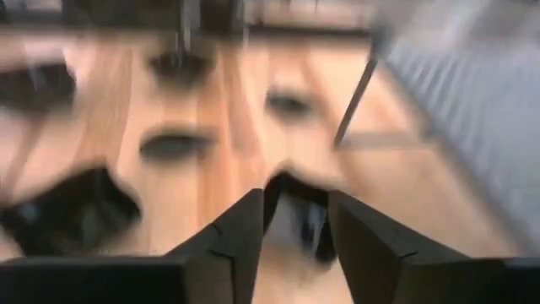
[INFO] the dark plate seen at <300, 221> along-axis distance ahead of gripper: 15 centimetres
[INFO] the dark plate seen at <300, 221> in-plane fingertip correction: 2 centimetres to the right; 11 centimetres down
